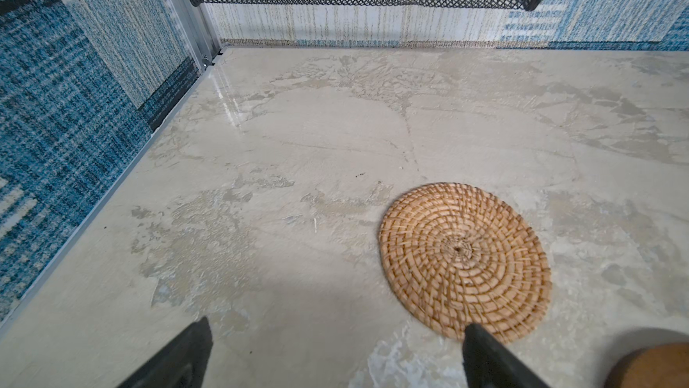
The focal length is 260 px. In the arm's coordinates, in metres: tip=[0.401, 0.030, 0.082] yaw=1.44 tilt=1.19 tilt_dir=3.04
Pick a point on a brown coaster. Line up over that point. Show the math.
Brown coaster: pixel (463, 255)
Spot straight below the gripper: (340, 372)
Gap right in the image ≈ 0.084 m
Gap up in the image ≈ 0.058 m
Image right, in the arm's axes = (cos(yaw), sin(yaw)) = (cos(1.44), sin(1.44)) = (0.130, 0.991)
Image up, in the arm's axes = (-sin(yaw), cos(yaw)) = (-0.991, 0.130)
Move = gap right * image right + gap up * image up = 0.084 * (0.130, 0.991) + 0.058 * (-0.991, 0.130) = (-0.047, 0.091) m
Goal = tip + move = (0.401, 0.030) + (-0.047, 0.091) = (0.354, 0.121) m
Length of the move = sqrt((-0.047)^2 + 0.091^2) = 0.102 m
Lined up before moving (within 0.02 m)? 0.102 >= 0.02, so no
